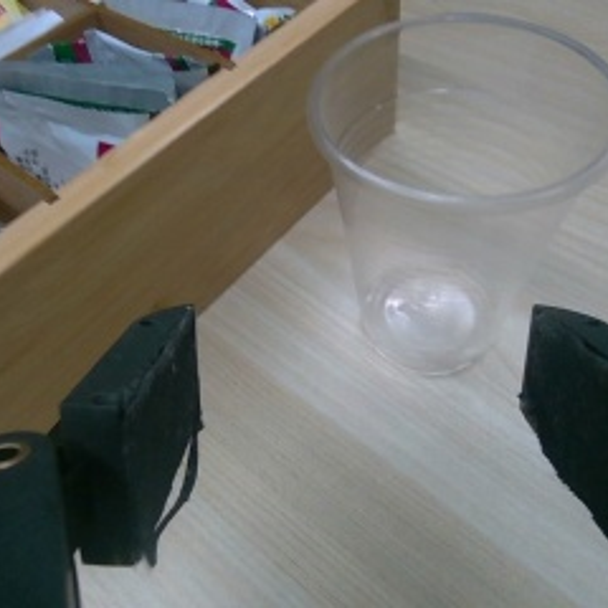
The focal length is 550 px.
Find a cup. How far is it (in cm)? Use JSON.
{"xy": [469, 110], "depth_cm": 16.4}
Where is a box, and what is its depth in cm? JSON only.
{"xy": [122, 247], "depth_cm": 16.2}
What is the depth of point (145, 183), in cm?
15.7
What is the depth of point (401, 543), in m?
0.161
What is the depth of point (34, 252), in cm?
13.9
